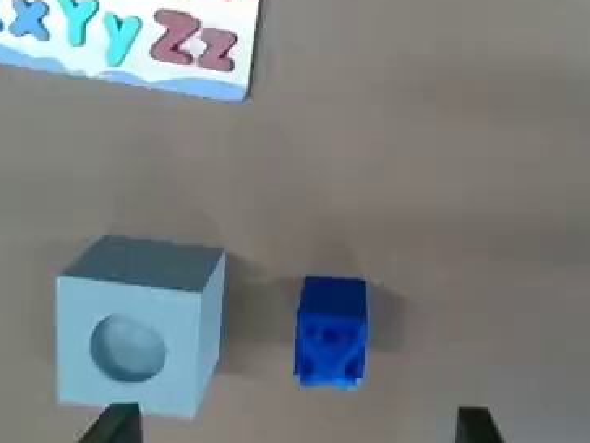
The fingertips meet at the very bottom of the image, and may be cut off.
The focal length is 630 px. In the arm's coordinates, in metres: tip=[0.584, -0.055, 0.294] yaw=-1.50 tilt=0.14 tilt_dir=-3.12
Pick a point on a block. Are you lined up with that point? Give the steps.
Block: at (334, 305)
Spot straight below the gripper: (333, 179)
Offset right in the image ≈ 0.003 m
Offset up in the image ≈ -0.076 m
Image right, in the arm's axes = (cos(yaw), sin(yaw)) = (cos(-1.50), sin(-1.50)) = (0.071, -0.997)
Image up, in the arm's axes = (-sin(yaw), cos(yaw)) = (0.997, 0.071)
Move = offset right × image right + offset up × image up = 0.003 × (0.071, -0.997) + (-0.076) × (0.997, 0.071) = (-0.076, -0.008) m
New position = tip + move = (0.584, -0.055) + (-0.076, -0.008) = (0.508, -0.063) m
Distance to move = √((-0.076)² + (-0.008)²) = 0.076 m
Lined up (within 0.02 m)? 0.076 ≥ 0.02, so no
